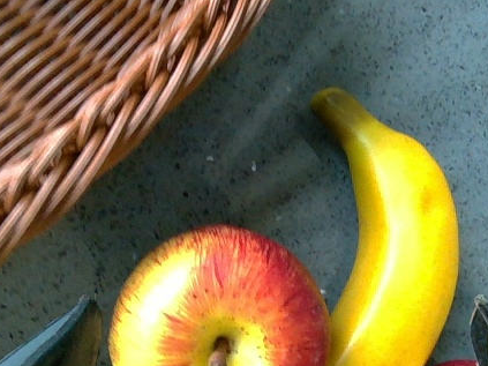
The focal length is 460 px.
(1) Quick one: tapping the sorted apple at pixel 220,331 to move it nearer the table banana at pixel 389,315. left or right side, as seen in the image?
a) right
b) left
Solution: b
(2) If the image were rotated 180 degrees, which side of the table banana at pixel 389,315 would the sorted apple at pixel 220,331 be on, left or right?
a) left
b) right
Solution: b
